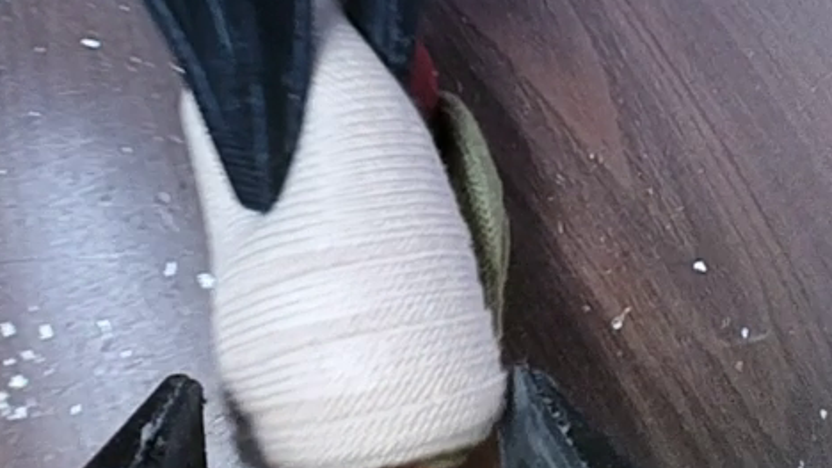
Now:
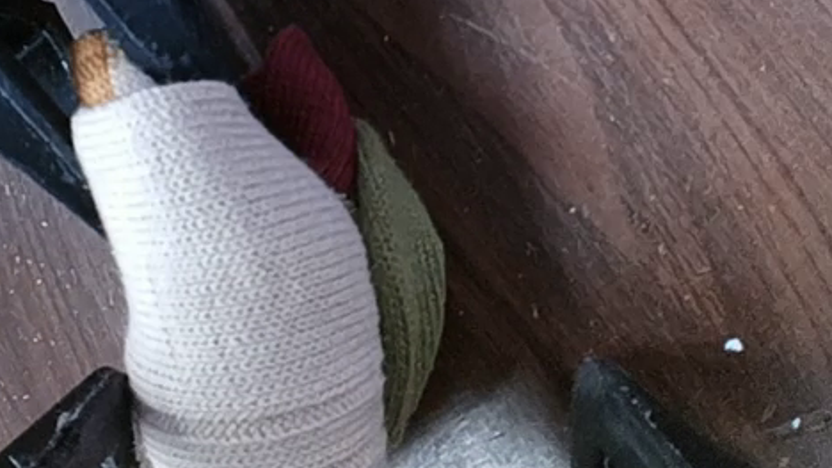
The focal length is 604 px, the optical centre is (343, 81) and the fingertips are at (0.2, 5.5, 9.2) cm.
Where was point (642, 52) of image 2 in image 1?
[642, 66]
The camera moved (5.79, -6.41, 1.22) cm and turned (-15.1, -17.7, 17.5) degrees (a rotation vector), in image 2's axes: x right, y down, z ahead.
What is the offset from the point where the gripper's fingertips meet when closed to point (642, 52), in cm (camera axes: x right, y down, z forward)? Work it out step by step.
Match in image 1: (642, 66)
Lens distortion: noticeable, but triangulation still works here
Corrected for the turn = (642, 66) rotated by (15.1, 17.7, -17.5) degrees = (906, -279)
Disparity in y = -279 - 52 = -331 px
Pixels from centre = -279 - 81 = -360 px
Depth = (focal length × move down - pixels from centre × move ahead) / disparity = (604 × (-6.41) - (-360) × 1.22) / (-331) = (-3871.64 - (-439.2)) / (-331) = -3432.44 / (-331) = 10.4 cm
Right of the camera ≈ 5.6 cm
Down from the camera ≈ -0.5 cm
Offset = (right, down, depth) - fingertips = (5.6, -0.5, 10.4) - (0.2, 5.5, 9.2) = (5.4, -6.0, 1.2) cm
Would the fingertips close on that exact spot? no
